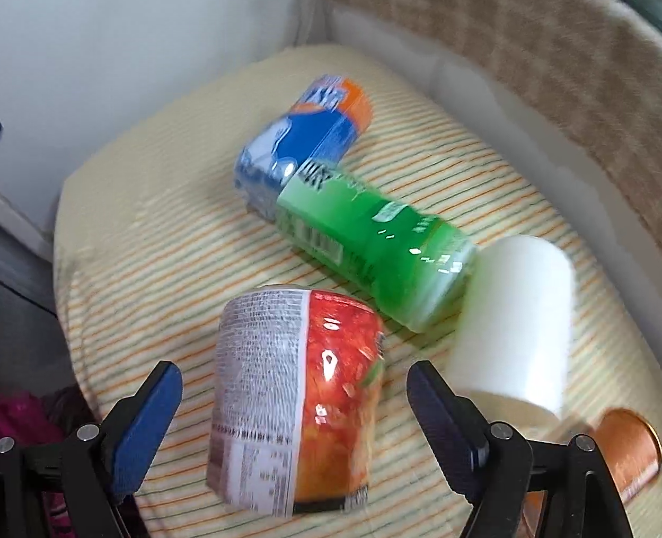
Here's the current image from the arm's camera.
Comparing the green cup at column 374, row 247 and the blue cup at column 300, row 151, the smaller distance from the camera belongs to the green cup.
The spot at pixel column 214, row 211 is farther from the camera than the white label at column 294, row 400 by 5.8 inches.
The distance between the lens and the cushion at column 141, row 253 is 9.8 inches.
